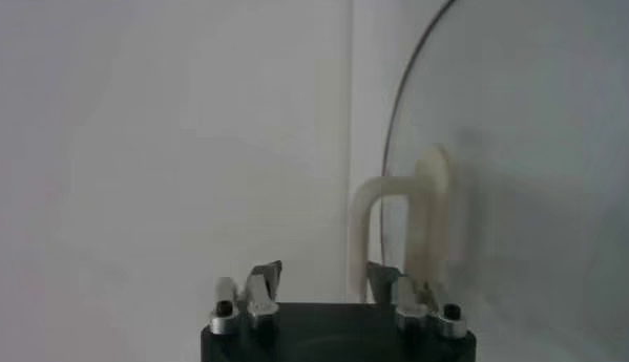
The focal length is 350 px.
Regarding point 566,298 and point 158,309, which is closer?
point 566,298

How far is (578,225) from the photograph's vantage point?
11.8 cm

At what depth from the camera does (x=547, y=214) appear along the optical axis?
131mm

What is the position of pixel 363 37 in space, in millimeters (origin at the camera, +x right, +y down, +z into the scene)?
(50, -145, 351)

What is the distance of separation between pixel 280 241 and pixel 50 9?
0.390m

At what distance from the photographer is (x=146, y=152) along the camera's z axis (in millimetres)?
443

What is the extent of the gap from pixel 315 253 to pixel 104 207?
29.3 centimetres

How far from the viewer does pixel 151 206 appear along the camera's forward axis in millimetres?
461

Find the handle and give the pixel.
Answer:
(362, 238)

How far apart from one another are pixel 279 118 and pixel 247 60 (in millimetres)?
81

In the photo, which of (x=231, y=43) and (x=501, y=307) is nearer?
(x=501, y=307)

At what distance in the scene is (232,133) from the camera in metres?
0.451

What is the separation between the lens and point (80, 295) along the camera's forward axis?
477 mm

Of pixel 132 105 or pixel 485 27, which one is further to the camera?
pixel 132 105

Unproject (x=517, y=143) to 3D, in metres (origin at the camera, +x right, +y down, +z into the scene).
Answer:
(0.086, -0.016, 0.145)

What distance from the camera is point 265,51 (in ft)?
1.415

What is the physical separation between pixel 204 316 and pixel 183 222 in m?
0.150

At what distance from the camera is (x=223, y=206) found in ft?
1.554
